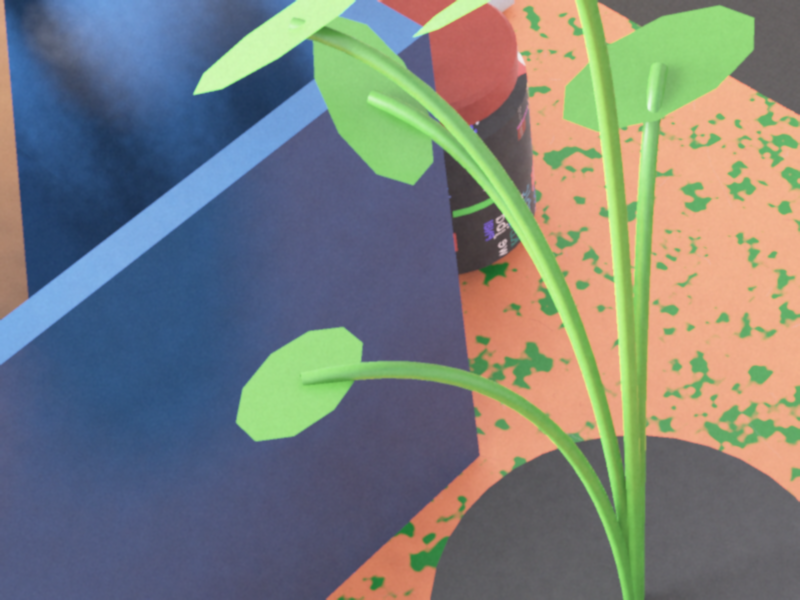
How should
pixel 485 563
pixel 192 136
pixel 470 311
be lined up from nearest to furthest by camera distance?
1. pixel 485 563
2. pixel 192 136
3. pixel 470 311

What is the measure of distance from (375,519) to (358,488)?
0.085 feet

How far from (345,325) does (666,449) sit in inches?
4.31

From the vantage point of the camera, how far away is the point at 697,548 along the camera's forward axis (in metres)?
0.554

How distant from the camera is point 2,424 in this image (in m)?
0.497

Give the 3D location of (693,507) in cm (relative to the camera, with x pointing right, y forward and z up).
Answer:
(8.9, 56.4, -6.3)

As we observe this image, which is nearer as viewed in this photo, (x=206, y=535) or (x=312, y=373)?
(x=312, y=373)

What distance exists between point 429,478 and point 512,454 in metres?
0.039

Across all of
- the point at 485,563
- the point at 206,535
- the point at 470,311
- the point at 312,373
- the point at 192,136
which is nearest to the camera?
the point at 312,373

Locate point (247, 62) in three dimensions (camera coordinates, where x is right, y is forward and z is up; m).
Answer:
(-0.034, 0.409, 0.052)

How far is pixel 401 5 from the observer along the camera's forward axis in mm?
741

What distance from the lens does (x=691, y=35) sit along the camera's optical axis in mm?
436

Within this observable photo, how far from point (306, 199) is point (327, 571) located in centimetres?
18.0

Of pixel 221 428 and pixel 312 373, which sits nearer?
pixel 312 373

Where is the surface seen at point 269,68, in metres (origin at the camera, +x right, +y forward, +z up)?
(-0.043, 0.614, 0.077)

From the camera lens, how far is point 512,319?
2.492 ft

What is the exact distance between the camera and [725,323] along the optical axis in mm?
747

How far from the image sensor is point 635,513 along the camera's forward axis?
1.647 ft

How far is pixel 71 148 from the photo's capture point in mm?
799

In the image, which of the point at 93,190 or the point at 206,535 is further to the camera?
the point at 93,190

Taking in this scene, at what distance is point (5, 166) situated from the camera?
0.561 m

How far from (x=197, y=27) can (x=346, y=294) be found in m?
0.114

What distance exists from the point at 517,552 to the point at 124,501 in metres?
0.119
